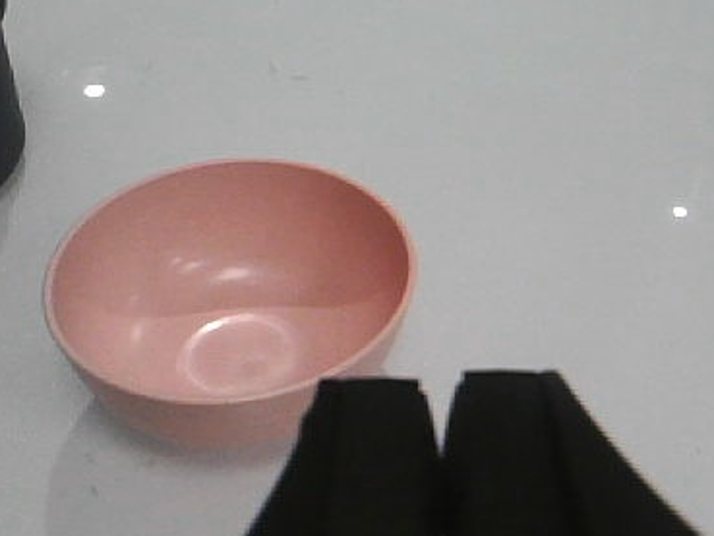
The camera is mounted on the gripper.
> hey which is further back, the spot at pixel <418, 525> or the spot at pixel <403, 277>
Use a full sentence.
Of the spot at pixel <418, 525> and the spot at pixel <403, 277>, the one sitting further away is the spot at pixel <403, 277>.
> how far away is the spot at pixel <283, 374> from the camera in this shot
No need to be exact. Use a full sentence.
From where the picture was taken, the spot at pixel <283, 374> is about 0.38 m away.
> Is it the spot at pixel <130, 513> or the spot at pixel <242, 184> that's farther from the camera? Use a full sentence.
Between the spot at pixel <130, 513> and the spot at pixel <242, 184>, the one lying at greater depth is the spot at pixel <242, 184>.
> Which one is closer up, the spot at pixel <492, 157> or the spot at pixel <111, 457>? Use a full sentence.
In the comparison between the spot at pixel <492, 157> and the spot at pixel <111, 457>, the closer to the camera is the spot at pixel <111, 457>.
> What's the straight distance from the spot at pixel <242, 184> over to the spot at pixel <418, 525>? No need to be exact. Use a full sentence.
Taking depth into account, the spot at pixel <242, 184> and the spot at pixel <418, 525> are 0.33 m apart.
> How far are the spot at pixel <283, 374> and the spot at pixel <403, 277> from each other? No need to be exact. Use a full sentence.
A straight line from the spot at pixel <283, 374> to the spot at pixel <403, 277> would be 0.06 m long.
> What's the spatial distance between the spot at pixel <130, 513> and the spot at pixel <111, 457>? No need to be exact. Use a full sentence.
The Euclidean distance from the spot at pixel <130, 513> to the spot at pixel <111, 457> measures 0.03 m.
